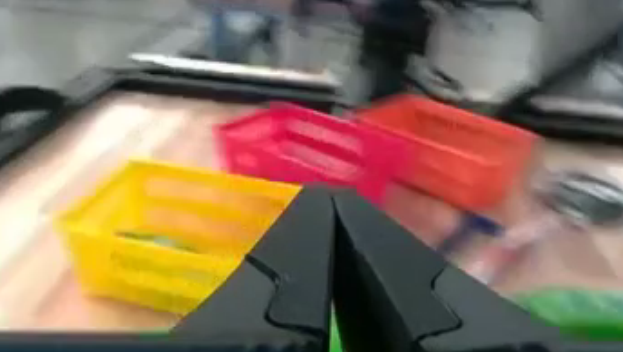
Q: With respect to the gripper, is the yellow basket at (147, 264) located on the left or on the right?
A: left
Q: What is the up/down distance the TCP must travel in the tool frame to align with the yellow basket? No need to be exact.
A: 0.16 meters down
